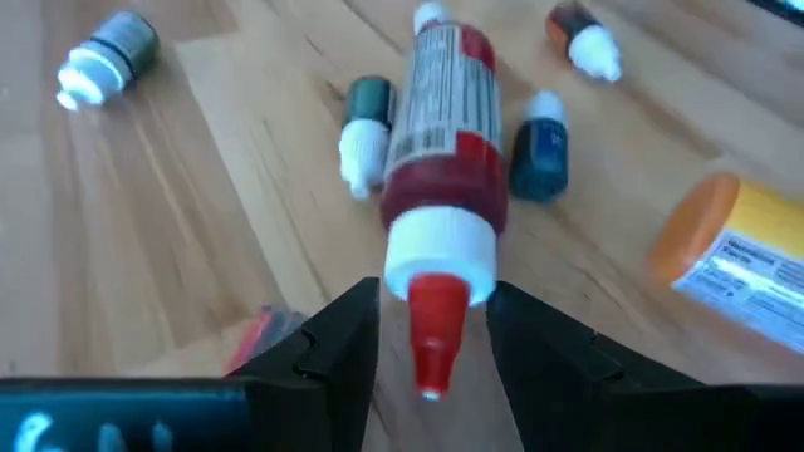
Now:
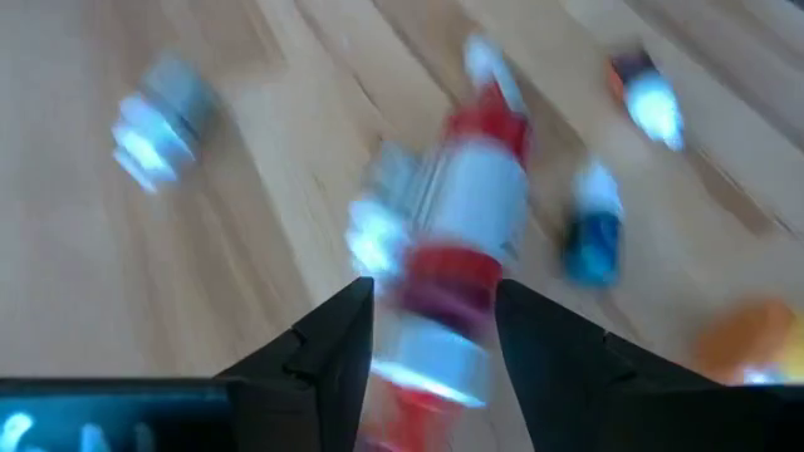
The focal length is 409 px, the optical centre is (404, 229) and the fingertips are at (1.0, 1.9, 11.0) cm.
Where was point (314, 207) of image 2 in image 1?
[258, 144]
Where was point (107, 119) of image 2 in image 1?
[53, 67]
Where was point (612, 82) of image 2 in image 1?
[555, 39]
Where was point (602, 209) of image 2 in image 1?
[552, 119]
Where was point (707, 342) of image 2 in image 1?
[660, 241]
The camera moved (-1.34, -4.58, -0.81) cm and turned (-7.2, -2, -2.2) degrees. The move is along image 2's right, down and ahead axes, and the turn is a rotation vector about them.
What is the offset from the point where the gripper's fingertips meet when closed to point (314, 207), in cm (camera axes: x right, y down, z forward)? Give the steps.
Same point in image 1: (258, 144)
Lens distortion: small
Corrected for the turn = (258, 144) rotated by (7.2, 2, 2.2) degrees = (273, 85)
Shift in y = 85 − 207 = -122 px
Pixels from centre = 85 − 229 = -144 px
Depth = (focal length × move down − pixels from centre × move ahead) / shift = (409 × (-4.58) − (-144) × (-0.81)) / (-122) = (-1873.22 − 116.64) / (-122) = -1989.86 / (-122) = 16.3 cm
Right of the camera = (x − centre x) × depth / focal length = (314 − 404) × 16.3 / 409 = -3.6 cm
Down from the camera = (y − centre y) × depth / focal length = (207 − 229) × 16.3 / 409 = -0.9 cm
From the fingertips = (right, down, depth) − fingertips = (-3.6, -0.9, 16.3) − (1.0, 1.9, 11.0) = (-4.6, -2.8, 5.3) cm
Between the fingers? no
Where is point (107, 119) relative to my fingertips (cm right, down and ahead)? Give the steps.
Same point in image 1: (53, 67)
Lens distortion: small
Corrected for the turn = (53, 67) rotated by (7.2, 2, 2.2) degrees = (64, -4)
Shift in y = -4 − 119 = -123 px
Pixels from centre = -4 − 229 = -233 px
Depth = (focal length × move down − pixels from centre × move ahead) / shift = (409 × (-4.58) − (-233) × (-0.81)) / (-123) = (-1873.22 − 188.73) / (-123) = -2061.95 / (-123) = 16.8 cm
Right of the camera ≈ -12.4 cm
Down from the camera ≈ -4.5 cm
From the fingertips = (right, down, depth) − fingertips = (-12.4, -4.5, 16.8) − (1.0, 1.9, 11.0) = (-13.4, -6.4, 5.8) cm
Between the fingers? no
